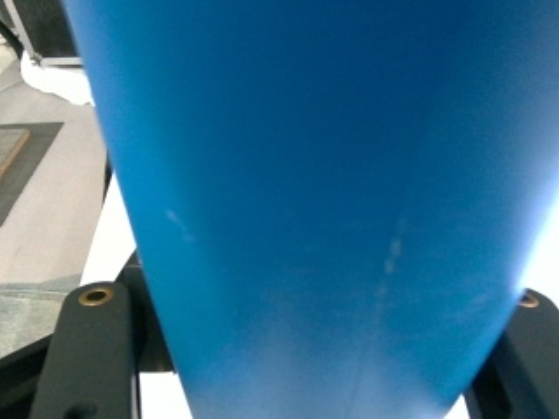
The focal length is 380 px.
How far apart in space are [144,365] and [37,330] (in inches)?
11.60

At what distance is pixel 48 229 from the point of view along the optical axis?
1131mm

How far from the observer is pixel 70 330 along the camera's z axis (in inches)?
2.52

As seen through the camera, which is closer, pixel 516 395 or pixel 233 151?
pixel 233 151

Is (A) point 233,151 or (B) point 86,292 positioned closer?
(A) point 233,151

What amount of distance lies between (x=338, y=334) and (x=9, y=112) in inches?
80.62

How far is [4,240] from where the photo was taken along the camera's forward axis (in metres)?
1.094

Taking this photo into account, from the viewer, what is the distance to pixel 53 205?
1.207 meters

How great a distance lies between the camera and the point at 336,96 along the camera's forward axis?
37 millimetres

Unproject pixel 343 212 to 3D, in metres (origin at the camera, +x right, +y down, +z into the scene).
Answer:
(0.007, 0.000, 0.045)

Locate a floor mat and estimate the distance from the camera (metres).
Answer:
(14,173), 1.315 metres

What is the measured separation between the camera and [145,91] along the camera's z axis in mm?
37

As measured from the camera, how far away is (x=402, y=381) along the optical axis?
67 millimetres

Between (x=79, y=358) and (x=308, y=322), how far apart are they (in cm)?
3.7

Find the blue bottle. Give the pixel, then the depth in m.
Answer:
(332, 191), 0.043 m

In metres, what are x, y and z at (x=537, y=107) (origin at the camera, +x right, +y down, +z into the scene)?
(0.026, -0.010, 0.040)

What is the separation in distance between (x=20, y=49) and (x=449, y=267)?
2.338 meters

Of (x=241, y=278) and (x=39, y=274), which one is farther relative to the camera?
(x=39, y=274)

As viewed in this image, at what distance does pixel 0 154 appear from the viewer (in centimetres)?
136.3
